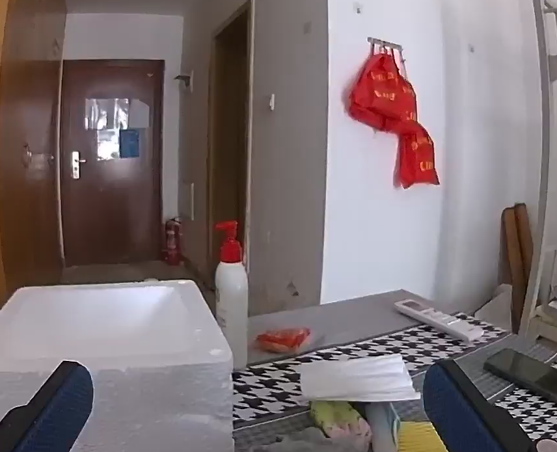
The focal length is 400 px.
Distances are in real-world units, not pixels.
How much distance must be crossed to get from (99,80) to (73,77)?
269 mm

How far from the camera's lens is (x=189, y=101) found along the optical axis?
350.4 centimetres

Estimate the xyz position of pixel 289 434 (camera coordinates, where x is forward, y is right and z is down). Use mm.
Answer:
(378, 14, 216)

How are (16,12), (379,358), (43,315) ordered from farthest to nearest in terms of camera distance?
(16,12), (379,358), (43,315)

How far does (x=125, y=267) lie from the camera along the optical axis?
3.641m

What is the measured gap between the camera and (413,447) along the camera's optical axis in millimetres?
339

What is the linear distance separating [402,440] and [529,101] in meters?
2.688

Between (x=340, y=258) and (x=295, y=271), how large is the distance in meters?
0.278

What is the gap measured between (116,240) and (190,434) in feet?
12.694

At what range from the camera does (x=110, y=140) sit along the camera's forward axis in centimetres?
361.8

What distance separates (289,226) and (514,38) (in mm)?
1982

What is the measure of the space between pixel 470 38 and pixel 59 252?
3.605 meters

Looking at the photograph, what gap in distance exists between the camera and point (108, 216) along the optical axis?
12.189 ft

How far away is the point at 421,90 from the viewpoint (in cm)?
179.2

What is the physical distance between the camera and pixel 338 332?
0.654m

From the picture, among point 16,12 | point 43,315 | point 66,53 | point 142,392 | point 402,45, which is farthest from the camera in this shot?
point 66,53

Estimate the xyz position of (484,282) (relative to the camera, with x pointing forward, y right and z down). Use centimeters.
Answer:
(225.5, 129.3, 33.8)

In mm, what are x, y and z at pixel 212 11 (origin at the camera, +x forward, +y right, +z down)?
(2874, -509, -1741)

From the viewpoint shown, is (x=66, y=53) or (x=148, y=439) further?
(x=66, y=53)

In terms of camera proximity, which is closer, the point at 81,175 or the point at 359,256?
the point at 359,256

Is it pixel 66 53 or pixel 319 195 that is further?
pixel 66 53

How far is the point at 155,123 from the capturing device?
3789 mm

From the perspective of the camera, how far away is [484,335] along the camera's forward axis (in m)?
0.624
